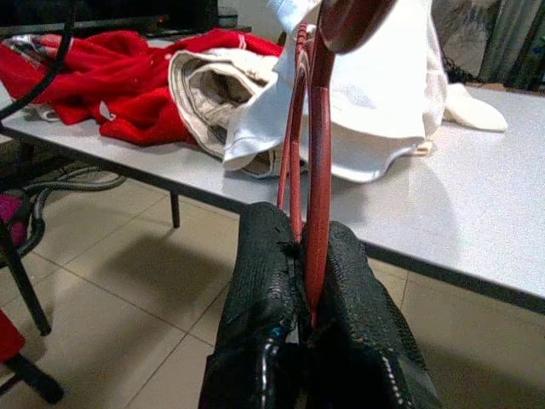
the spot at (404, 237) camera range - 282 mm
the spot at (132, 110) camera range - 414 mm
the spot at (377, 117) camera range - 267 mm
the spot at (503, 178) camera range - 389 mm
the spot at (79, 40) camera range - 464 mm
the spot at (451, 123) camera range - 546 mm
